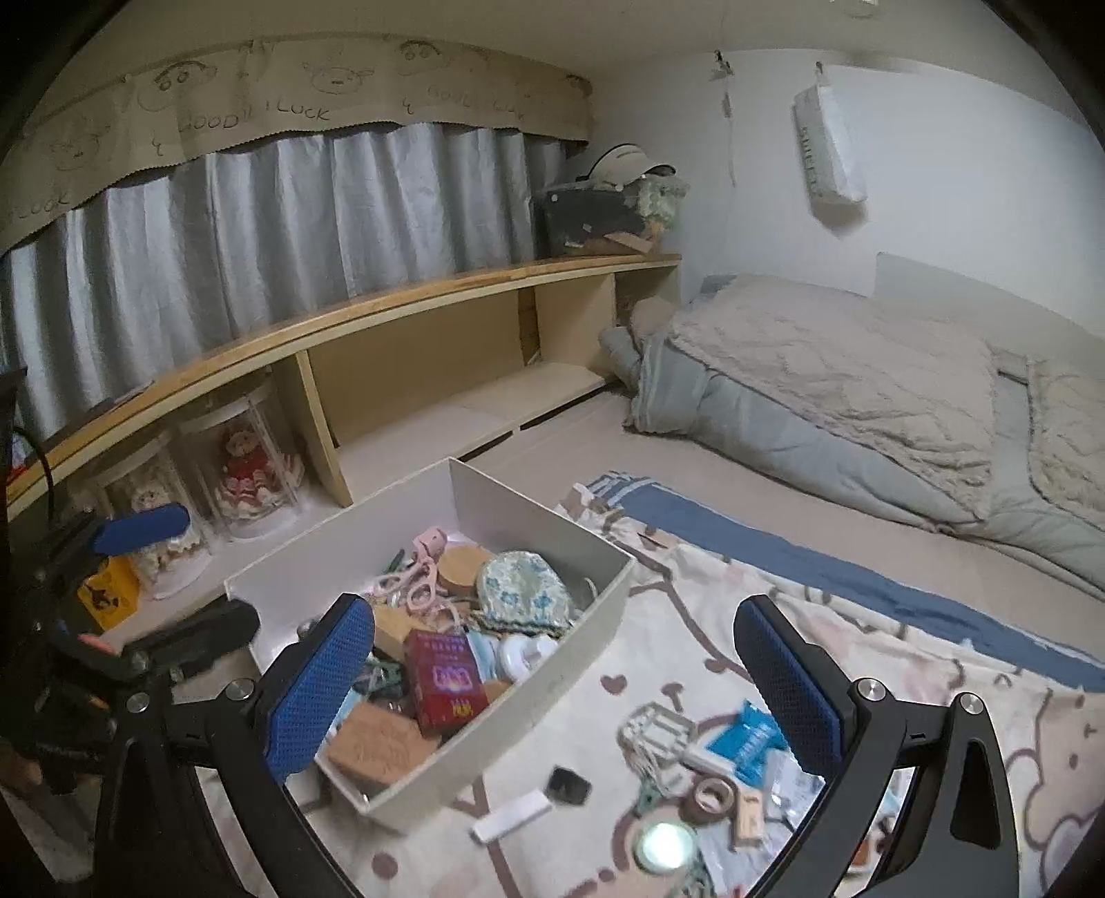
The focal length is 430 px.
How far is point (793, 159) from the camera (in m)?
0.639
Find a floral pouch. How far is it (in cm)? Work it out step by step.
Location: (522, 588)
Endpoints: (474, 588), (572, 597)
Apparent size = √((572 − 474)² + (597 − 588)²) = 98 px
Physical size ≈ 8.5 cm
Depth = focal length × physical size / apparent size = 430 × 8.5 / 98 = 37.3 cm
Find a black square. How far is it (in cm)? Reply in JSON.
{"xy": [568, 786], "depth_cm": 25.3}
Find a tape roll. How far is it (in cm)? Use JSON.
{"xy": [715, 798], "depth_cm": 23.3}
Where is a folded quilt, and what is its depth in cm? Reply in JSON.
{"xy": [864, 415], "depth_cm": 52.2}
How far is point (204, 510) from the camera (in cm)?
46.4
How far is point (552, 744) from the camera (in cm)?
30.1
